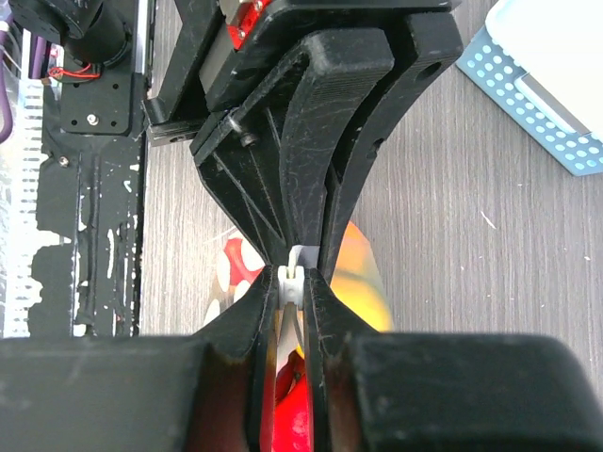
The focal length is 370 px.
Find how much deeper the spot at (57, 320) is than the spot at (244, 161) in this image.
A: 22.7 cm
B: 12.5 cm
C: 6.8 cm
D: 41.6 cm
A
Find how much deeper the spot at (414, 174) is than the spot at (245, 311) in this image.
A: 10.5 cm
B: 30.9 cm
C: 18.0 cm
B
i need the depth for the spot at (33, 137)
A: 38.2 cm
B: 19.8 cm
A
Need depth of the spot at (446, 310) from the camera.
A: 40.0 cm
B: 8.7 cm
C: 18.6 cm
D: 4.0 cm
A
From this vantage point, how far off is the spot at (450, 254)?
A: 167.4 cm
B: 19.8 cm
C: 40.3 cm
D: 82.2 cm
C
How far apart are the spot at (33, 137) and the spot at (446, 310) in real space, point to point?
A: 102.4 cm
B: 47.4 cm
B
